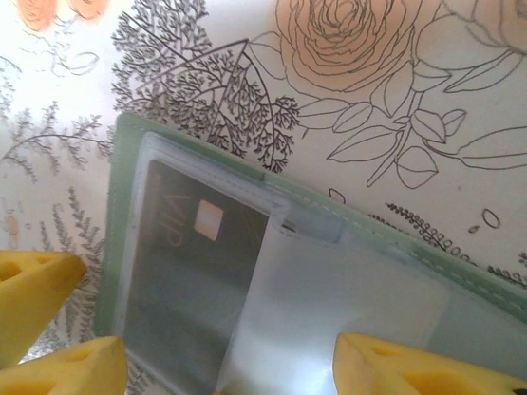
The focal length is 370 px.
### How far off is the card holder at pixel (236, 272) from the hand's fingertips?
The gap is 1.2 inches.

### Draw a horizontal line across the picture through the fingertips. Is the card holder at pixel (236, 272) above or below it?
In the picture, the card holder at pixel (236, 272) is above the fingertips.

